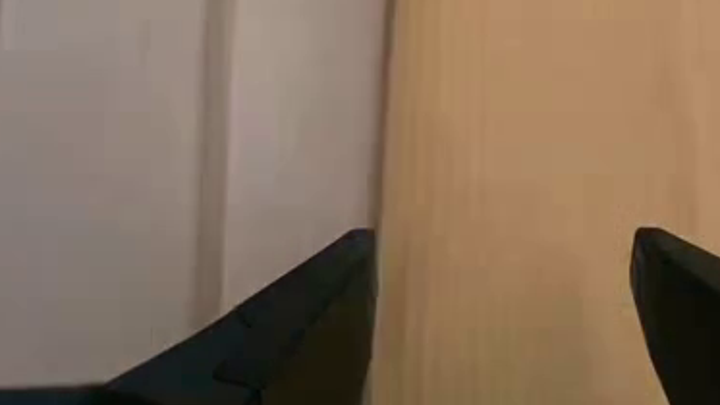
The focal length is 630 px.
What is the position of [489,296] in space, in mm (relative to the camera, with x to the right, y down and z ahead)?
(27, 20, 131)

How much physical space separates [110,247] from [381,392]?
0.057 m

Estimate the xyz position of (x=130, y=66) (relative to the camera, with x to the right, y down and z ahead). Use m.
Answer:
(-0.045, -0.027, 0.131)

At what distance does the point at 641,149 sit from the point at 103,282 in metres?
0.117

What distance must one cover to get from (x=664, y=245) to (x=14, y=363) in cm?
11.1

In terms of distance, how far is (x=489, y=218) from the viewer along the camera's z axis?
0.439ft

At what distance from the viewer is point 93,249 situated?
0.124m

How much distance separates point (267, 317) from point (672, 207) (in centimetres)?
10.6

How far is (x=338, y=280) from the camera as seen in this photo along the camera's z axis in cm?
8.5

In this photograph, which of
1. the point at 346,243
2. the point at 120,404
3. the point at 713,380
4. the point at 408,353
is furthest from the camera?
the point at 408,353

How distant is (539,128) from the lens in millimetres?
139

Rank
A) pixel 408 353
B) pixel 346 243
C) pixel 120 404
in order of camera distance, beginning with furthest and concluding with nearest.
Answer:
pixel 408 353, pixel 346 243, pixel 120 404

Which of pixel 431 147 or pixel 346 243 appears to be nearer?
pixel 346 243

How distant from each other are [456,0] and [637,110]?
0.051 metres

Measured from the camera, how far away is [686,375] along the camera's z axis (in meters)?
0.084

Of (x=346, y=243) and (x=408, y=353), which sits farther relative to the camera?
(x=408, y=353)

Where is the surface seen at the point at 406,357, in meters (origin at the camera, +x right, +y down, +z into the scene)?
(0.010, 0.031, 0.127)

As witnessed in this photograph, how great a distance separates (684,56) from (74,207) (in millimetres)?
140

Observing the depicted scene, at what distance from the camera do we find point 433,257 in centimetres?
13.1

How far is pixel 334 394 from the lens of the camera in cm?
8.2

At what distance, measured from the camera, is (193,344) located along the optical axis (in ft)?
0.229

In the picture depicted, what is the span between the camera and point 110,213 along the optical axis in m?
0.126

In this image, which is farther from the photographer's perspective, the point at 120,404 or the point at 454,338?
the point at 454,338
